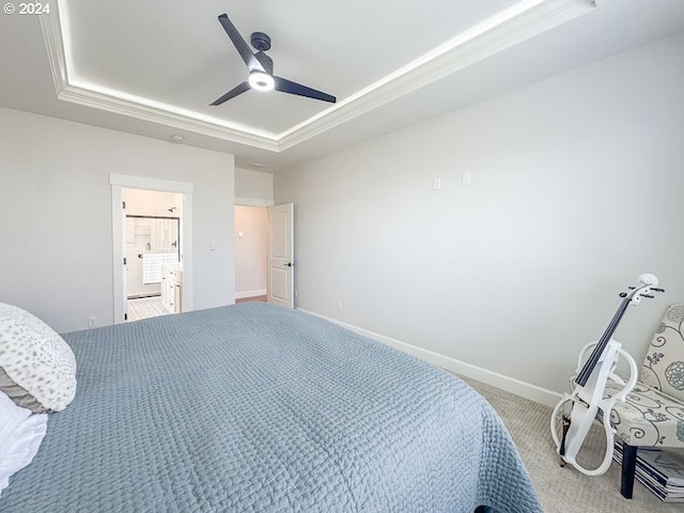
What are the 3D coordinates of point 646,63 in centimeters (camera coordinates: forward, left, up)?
(186, -196, 124)

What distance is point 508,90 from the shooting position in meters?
2.40

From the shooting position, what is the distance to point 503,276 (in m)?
2.51

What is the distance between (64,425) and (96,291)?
3072 millimetres

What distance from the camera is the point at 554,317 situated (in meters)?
2.25

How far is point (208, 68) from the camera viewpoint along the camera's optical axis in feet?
7.96

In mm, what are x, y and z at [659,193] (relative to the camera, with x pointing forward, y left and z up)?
(1829, -2012, 396)

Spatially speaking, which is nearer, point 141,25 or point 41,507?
point 41,507

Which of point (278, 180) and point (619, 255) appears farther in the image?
point (278, 180)

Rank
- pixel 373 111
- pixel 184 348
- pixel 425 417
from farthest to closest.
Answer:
pixel 373 111
pixel 184 348
pixel 425 417

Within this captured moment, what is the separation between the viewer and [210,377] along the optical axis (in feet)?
3.98

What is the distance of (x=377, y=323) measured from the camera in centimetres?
364

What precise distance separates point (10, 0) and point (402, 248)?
332cm

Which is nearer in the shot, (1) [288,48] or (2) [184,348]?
(2) [184,348]

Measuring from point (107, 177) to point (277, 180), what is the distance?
255cm

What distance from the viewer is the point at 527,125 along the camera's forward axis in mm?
2336

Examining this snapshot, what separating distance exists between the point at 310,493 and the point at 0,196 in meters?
3.99

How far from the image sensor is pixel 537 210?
2311 millimetres

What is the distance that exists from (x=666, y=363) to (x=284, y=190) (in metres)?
4.85

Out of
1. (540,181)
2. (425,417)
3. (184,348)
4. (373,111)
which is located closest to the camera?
(425,417)

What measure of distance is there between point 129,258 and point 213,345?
571 centimetres

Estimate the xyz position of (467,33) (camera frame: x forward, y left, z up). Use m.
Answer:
(2.01, -0.87, 1.55)

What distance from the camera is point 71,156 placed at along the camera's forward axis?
3100mm
